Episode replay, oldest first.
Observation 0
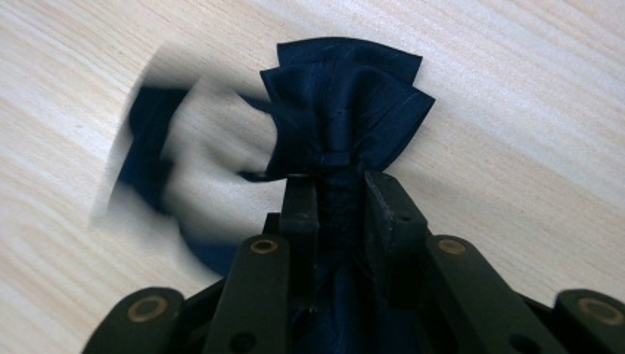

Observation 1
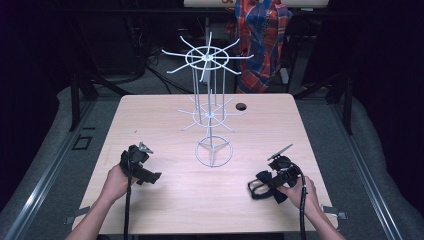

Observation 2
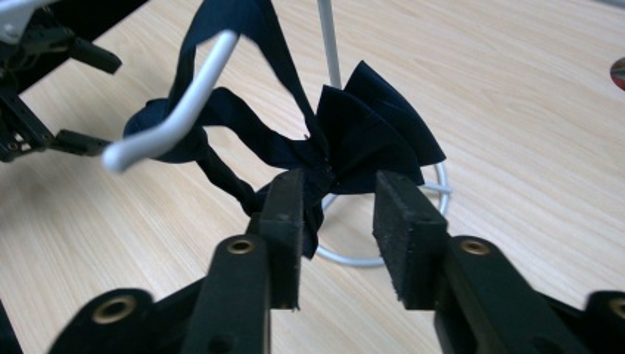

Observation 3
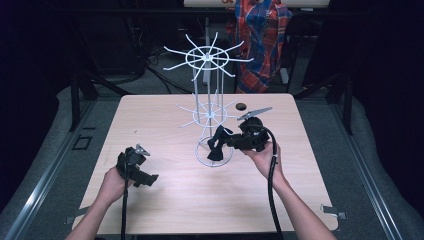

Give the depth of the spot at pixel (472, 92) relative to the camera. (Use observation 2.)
Approximately 29.5 centimetres.
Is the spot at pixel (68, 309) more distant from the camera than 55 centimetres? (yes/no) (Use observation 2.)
No
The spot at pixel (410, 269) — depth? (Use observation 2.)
7.5 centimetres, roughly.
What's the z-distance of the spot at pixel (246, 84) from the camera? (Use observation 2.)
35.0 centimetres, roughly.
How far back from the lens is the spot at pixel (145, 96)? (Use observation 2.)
The camera is 37.2 centimetres from the spot at pixel (145, 96).
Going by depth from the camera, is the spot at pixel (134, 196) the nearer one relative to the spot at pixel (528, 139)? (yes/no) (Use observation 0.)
No
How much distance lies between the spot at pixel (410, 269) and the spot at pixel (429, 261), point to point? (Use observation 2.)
0.5 centimetres or so.
